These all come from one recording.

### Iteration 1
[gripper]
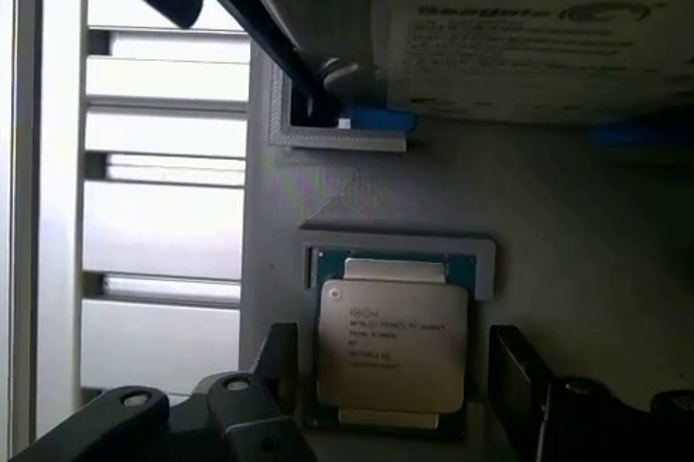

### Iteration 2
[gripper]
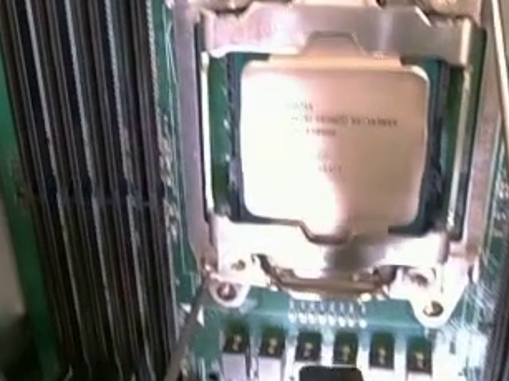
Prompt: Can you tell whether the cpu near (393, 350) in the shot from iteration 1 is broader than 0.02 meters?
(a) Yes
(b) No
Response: a

